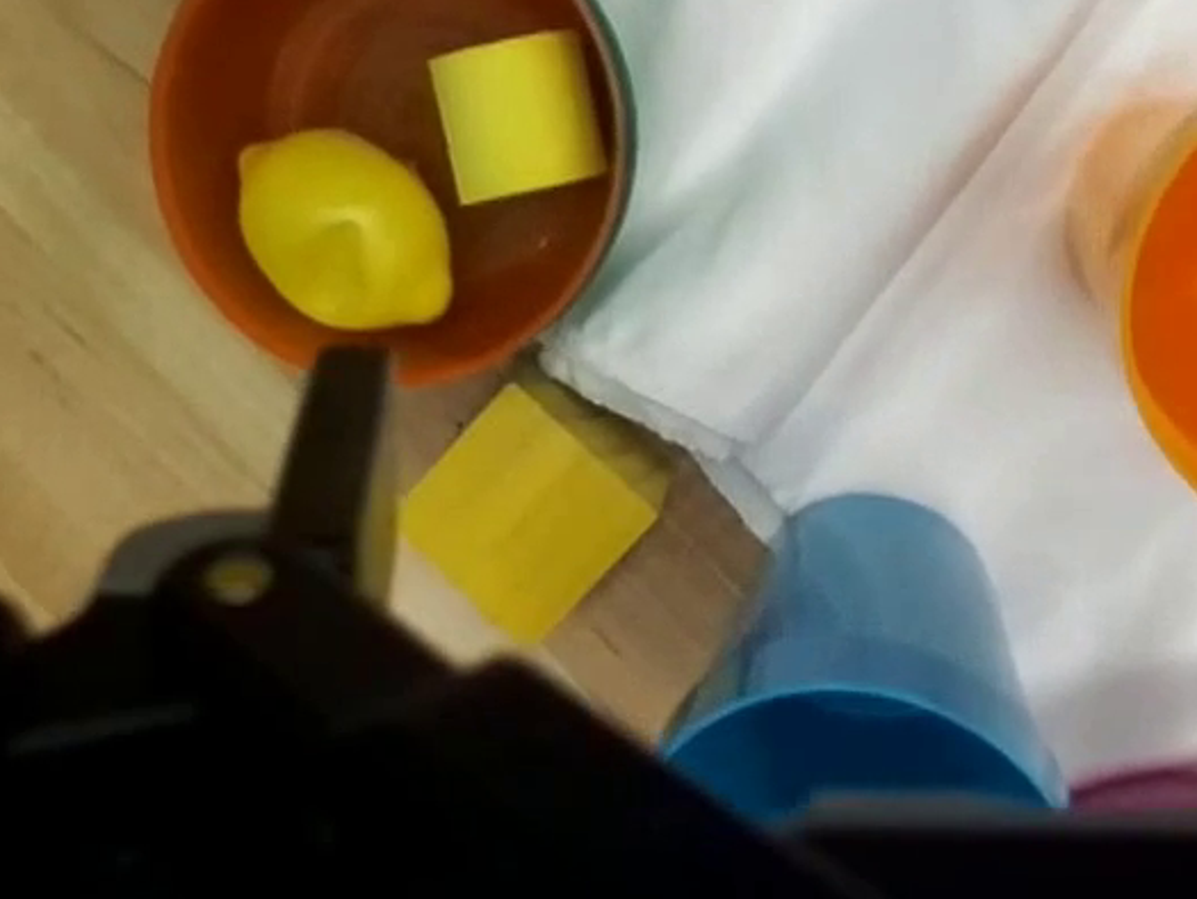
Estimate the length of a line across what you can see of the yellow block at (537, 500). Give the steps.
Physical size ≈ 5.1 cm
Opposite edges: (461, 430), (612, 569)
Size in the image = √((612 - 461)² + (569 - 430)²) = 205 px
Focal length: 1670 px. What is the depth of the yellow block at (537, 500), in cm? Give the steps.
Distance from the camera = focal length × physical size / size in the image = 1670 × 5.1 / 205 = 41.5 cm
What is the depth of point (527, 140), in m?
0.39
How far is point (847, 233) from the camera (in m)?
0.42
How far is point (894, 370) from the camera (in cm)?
44.1
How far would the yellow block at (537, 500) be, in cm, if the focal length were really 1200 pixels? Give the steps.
Distance from the camera = focal length × physical size / size in the image = 1200 × 5.1 / 205 = 29.9 cm
